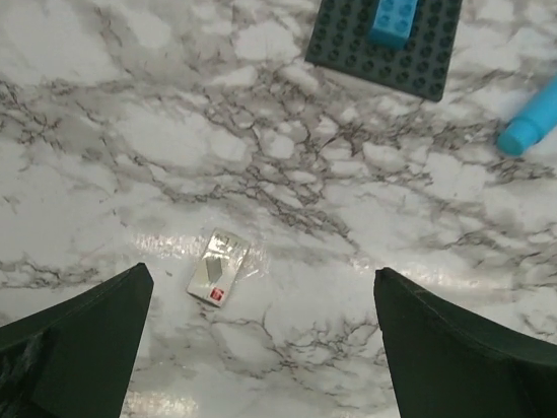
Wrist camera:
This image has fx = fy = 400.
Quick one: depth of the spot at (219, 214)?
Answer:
Roughly 32.6 cm
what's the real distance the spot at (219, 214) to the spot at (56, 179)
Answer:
Roughly 13.4 cm
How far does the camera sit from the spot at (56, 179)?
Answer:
Roughly 31.9 cm
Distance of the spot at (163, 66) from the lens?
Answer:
Roughly 34.6 cm
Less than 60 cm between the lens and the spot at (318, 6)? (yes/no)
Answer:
Yes
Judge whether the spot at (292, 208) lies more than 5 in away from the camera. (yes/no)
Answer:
Yes
